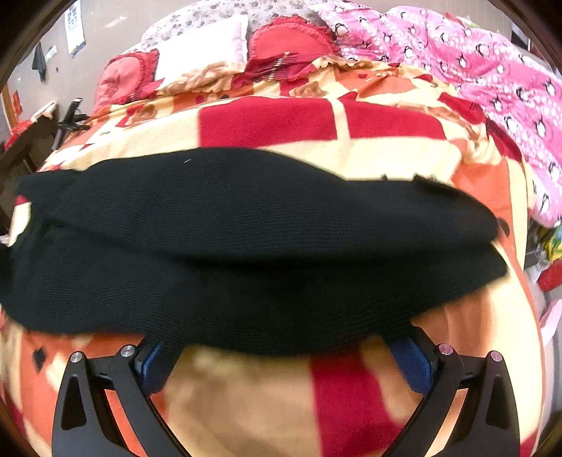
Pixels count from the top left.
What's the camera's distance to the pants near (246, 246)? 95 mm
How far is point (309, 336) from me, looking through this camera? 82 mm
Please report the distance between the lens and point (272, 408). 80 mm
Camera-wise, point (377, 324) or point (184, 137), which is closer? Point (377, 324)
